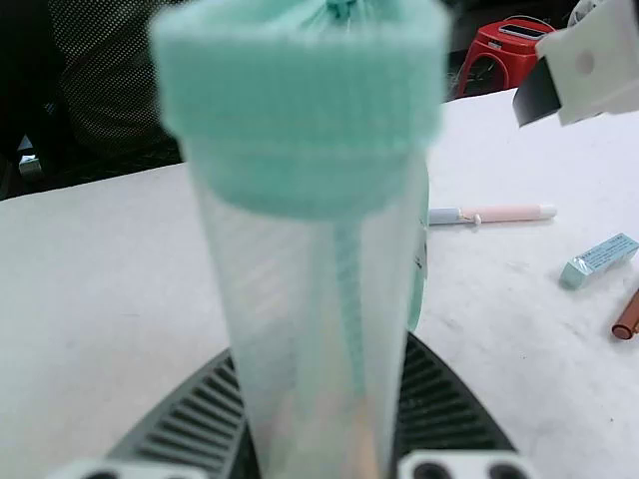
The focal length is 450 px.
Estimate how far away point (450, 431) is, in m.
0.110
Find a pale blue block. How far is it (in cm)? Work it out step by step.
Pixel: (599, 258)
Endpoints: (590, 249), (604, 272)
Span in the image = √((604 − 590)² + (272 − 249)²) = 27 px
True span ≈ 1.6 cm
Depth = focal length × true span / span in the image = 450 × 1.6 / 27 = 26.7 cm
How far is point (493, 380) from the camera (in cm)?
23.6
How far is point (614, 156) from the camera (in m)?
0.353
